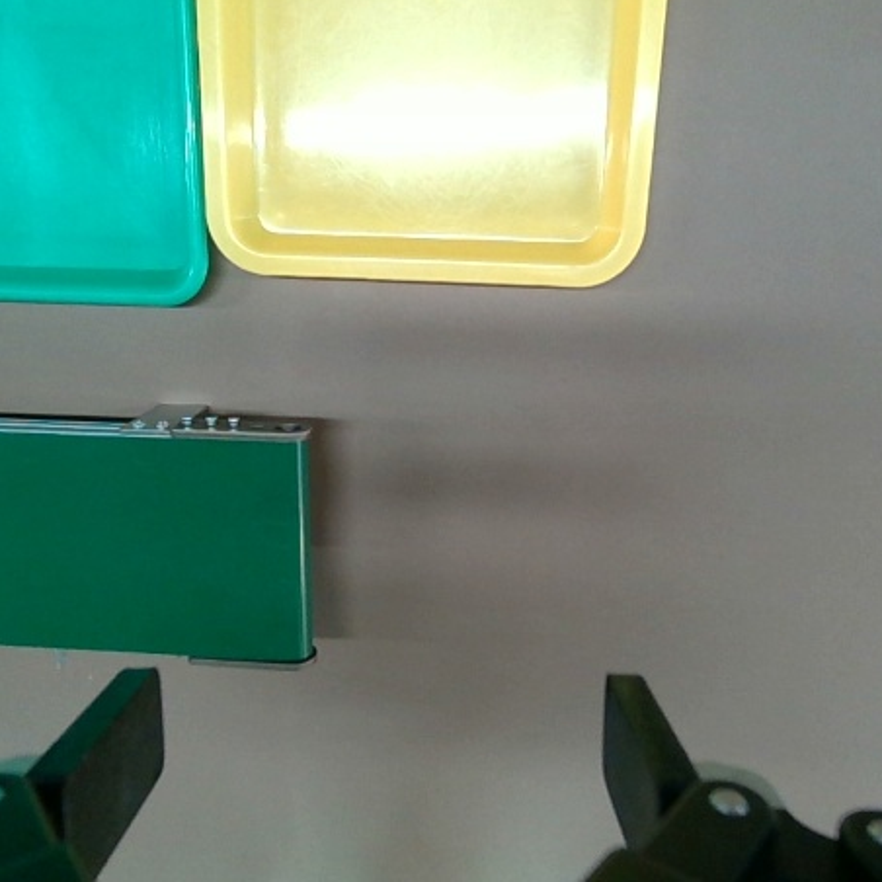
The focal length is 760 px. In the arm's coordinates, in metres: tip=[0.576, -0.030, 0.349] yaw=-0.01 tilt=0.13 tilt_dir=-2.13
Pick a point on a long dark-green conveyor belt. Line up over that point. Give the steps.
Long dark-green conveyor belt: at (57, 541)
Spot straight below the gripper: (454, 386)
Offset right in the image ≈ -0.249 m
Offset up in the image ≈ -0.088 m
Image right, in the arm's axes = (cos(yaw), sin(yaw)) = (cos(-0.01), sin(-0.01)) = (1.000, -0.010)
Image up, in the arm's axes = (-sin(yaw), cos(yaw)) = (0.010, 1.000)
Move = offset right × image right + offset up × image up = -0.249 × (1.000, -0.010) + (-0.088) × (0.010, 1.000) = (-0.250, -0.086) m
Target = tip + move = (0.576, -0.030) + (-0.250, -0.086) = (0.326, -0.116) m
Length of the move = √((-0.250)² + (-0.086)²) = 0.264 m
Already lined up (within 0.02 m)? 0.264 ≥ 0.02, so no
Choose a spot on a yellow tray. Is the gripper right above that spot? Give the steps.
Yellow tray: at (436, 102)
Spot straight below the gripper: (454, 386)
Offset right in the image ≈ -0.010 m
Offset up in the image ≈ 0.177 m
Image right, in the arm's axes = (cos(yaw), sin(yaw)) = (cos(-0.01), sin(-0.01)) = (1.000, -0.010)
Image up, in the arm's axes = (-sin(yaw), cos(yaw)) = (0.010, 1.000)
Move = offset right × image right + offset up × image up = -0.010 × (1.000, -0.010) + 0.177 × (0.010, 1.000) = (-0.008, 0.177) m
Target = tip + move = (0.576, -0.030) + (-0.008, 0.177) = (0.568, 0.147) m
Length of the move = √((-0.008)² + 0.177²) = 0.177 m
Lined up (within 0.02 m)? 0.177 ≥ 0.02, so no
